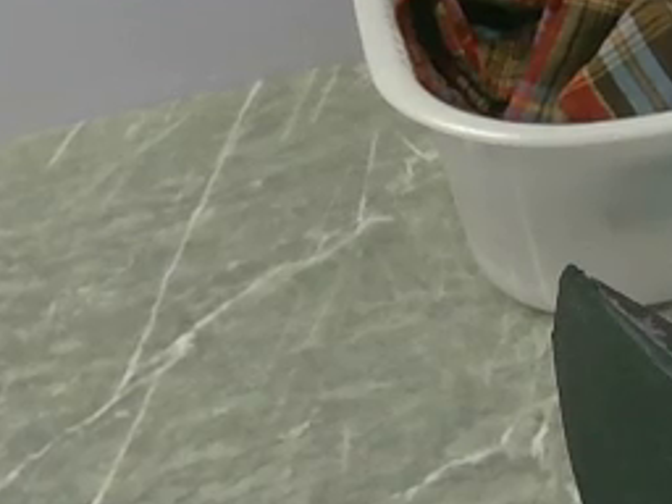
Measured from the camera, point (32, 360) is 0.631 m away.
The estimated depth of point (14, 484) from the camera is 0.562 m.
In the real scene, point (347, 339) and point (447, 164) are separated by 0.121 m, point to point.
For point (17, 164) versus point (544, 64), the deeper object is point (17, 164).
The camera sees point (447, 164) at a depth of 0.521 m.
